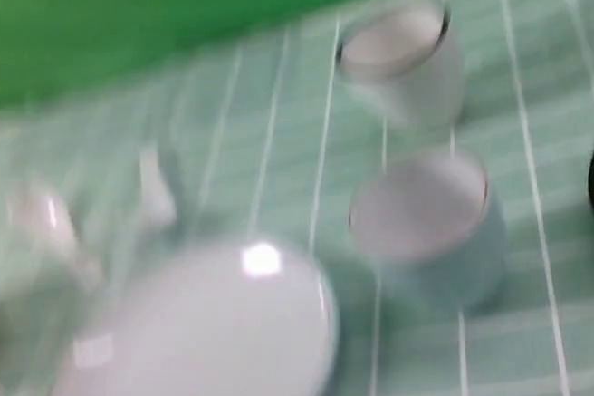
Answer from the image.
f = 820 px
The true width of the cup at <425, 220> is 6.8 cm.
